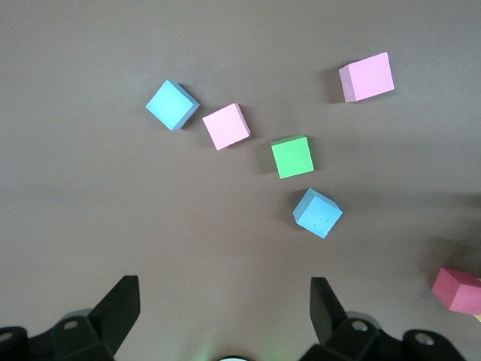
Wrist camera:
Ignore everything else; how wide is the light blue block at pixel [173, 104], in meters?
0.065 meters

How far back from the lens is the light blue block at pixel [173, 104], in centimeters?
49.2 centimeters

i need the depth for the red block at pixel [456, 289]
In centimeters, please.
54.8 centimeters

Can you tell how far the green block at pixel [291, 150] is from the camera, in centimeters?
49.7 centimeters

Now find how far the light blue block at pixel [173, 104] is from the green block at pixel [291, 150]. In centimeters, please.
21.5 centimeters

